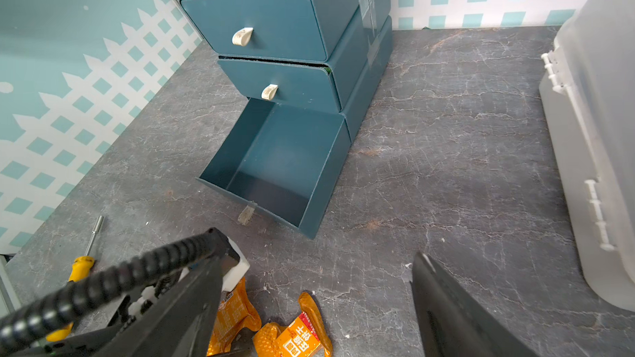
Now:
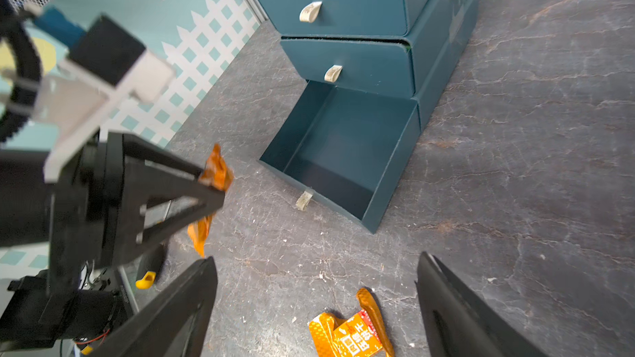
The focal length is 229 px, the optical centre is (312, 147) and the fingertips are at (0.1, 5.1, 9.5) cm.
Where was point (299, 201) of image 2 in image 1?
[241, 216]
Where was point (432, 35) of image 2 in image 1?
[351, 61]
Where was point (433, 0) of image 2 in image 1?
[348, 33]
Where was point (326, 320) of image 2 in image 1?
[270, 331]
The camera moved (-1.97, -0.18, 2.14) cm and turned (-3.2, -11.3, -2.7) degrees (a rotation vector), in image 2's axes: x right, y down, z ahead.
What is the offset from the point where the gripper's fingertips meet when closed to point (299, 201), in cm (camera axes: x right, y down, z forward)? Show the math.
In image 1: (241, 216)
Lens distortion: small
Without the rotation = (241, 216) rotated by (3.2, 11.3, 2.7) degrees = (286, 198)
Shift in x = 286 - 299 = -13 px
Pixels from centre = 286 - 312 = -26 px
Depth = (focal length · move right - pixels from centre · move ahead) / shift = (229 · (-1.97) - (-26) · 2.14) / (-13) = (-451.13 - (-55.64)) / (-13) = -395.49 / (-13) = 30.4 cm
Right of the camera ≈ -1.8 cm
Down from the camera ≈ 6.6 cm
From the fingertips = (right, down, depth) - fingertips = (-1.8, 6.6, 30.4) - (0.1, 5.1, 9.5) = (-1.9, 1.5, 20.9) cm
Between the fingers? no
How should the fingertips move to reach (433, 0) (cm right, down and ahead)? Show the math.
In image 1: (348, 33)
Lens distortion: small
Without the rotation = (348, 33) rotated by (3.2, 11.3, 2.7) degrees = (405, 13)
Shift in x = 405 - 433 = -28 px
Pixels from centre = 405 - 312 = 93 px
Depth = (focal length · move right - pixels from centre · move ahead) / shift = (229 · (-1.97) - 93 · 2.14) / (-28) = (-451.13 - 199.02) / (-28) = -650.15 / (-28) = 23.2 cm
Right of the camera ≈ 12.3 cm
Down from the camera ≈ -13.9 cm
From the fingertips = (right, down, depth) - fingertips = (12.3, -13.9, 23.2) - (0.1, 5.1, 9.5) = (12.2, -19.0, 13.7) cm
Between the fingers? no
